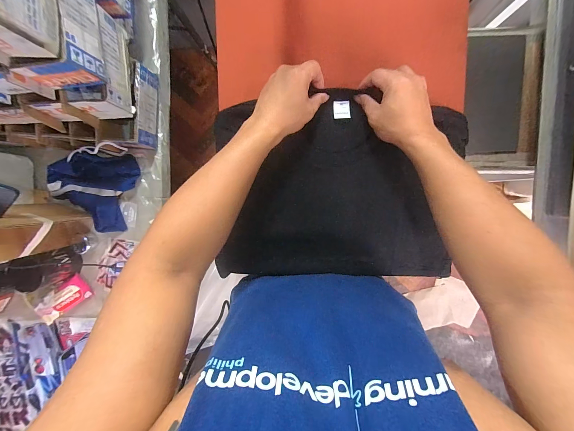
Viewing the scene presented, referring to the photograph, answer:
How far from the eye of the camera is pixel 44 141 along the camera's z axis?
54.3 centimetres

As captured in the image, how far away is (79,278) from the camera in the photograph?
0.624 metres

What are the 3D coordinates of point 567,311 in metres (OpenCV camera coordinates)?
(0.243, 0.083, 0.226)

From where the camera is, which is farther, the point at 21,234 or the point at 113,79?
the point at 21,234

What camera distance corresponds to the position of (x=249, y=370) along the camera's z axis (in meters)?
0.204

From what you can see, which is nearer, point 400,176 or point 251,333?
point 251,333

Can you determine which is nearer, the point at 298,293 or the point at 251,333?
the point at 251,333

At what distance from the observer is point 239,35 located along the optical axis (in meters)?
0.434

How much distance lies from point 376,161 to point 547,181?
29.5cm

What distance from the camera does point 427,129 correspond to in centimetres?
33.7

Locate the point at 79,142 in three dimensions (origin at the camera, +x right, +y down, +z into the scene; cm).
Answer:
(-42.3, -14.8, 53.2)

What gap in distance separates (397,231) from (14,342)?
93.7 centimetres

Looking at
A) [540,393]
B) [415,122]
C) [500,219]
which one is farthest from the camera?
[415,122]

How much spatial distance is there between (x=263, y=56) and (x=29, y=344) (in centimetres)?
87.1

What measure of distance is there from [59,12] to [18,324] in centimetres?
70.9

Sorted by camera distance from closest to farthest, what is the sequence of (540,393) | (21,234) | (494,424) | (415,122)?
1. (494,424)
2. (540,393)
3. (415,122)
4. (21,234)

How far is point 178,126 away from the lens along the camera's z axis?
141.3 centimetres

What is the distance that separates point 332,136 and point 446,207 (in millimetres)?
204

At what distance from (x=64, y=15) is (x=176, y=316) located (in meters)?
0.419

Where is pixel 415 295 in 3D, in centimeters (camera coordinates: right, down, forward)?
(67.4, 41.7, 136.8)

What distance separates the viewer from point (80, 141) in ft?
1.750

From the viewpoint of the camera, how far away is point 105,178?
573 millimetres

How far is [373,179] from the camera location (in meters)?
0.434
